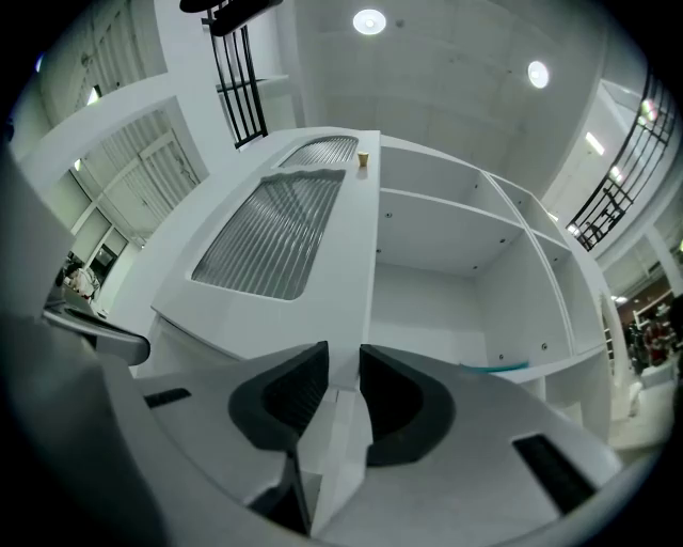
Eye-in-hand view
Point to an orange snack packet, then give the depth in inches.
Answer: No orange snack packet in view, so I can't say.
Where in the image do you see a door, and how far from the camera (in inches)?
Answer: (271, 230), 7.9 inches
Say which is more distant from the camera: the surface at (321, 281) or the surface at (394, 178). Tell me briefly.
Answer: That's the surface at (394, 178).
